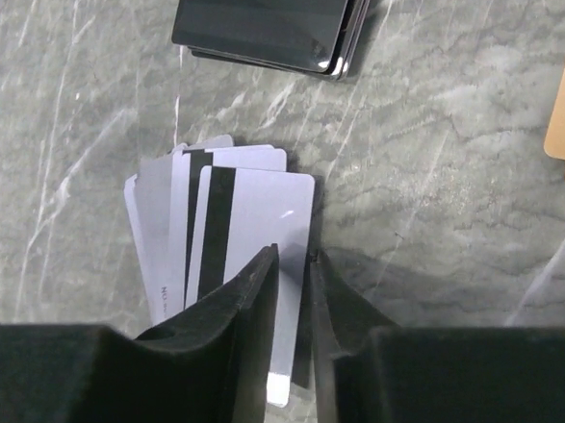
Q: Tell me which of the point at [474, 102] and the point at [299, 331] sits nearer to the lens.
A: point at [474, 102]
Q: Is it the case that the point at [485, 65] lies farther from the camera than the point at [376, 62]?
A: nope
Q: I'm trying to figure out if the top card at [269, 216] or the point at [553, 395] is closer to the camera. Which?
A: point at [553, 395]
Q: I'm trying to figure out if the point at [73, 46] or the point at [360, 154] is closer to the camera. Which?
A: point at [360, 154]
